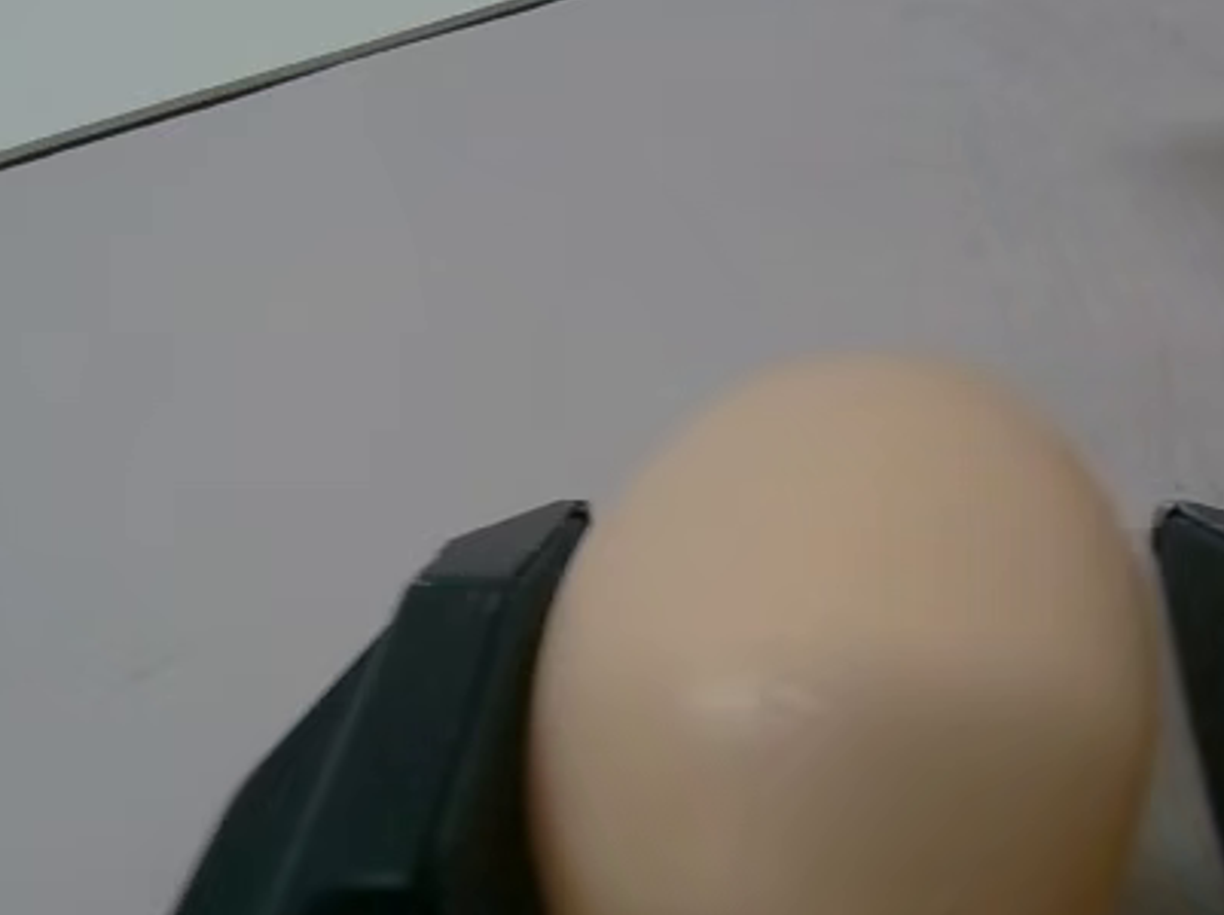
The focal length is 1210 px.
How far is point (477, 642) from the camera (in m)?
0.074
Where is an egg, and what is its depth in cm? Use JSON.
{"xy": [843, 699], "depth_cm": 6.6}
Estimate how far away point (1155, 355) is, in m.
0.115
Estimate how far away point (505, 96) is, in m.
0.152
